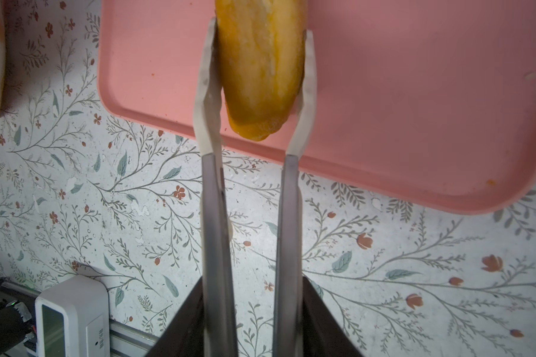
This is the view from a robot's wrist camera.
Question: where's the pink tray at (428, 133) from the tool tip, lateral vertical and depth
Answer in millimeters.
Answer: right 126 mm, up 47 mm, forward 77 mm

